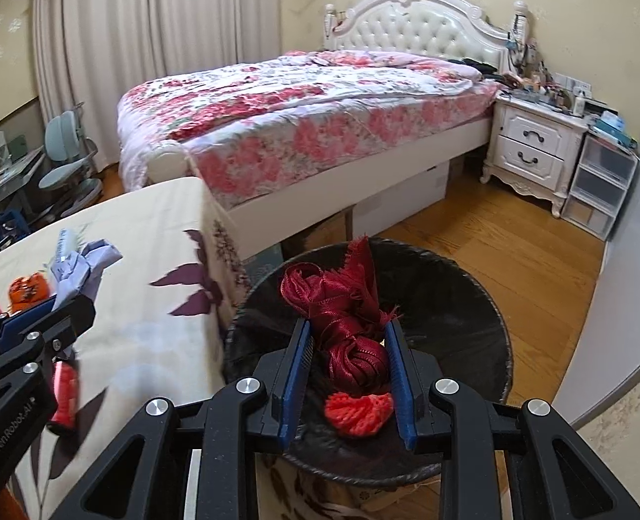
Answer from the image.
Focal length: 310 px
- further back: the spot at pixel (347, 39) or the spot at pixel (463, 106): the spot at pixel (347, 39)
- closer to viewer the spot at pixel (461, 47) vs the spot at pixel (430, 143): the spot at pixel (430, 143)
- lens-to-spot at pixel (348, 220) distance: 1.147 m
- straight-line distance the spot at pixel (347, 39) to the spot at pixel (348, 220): 2.154 m
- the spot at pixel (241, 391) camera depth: 0.077 m
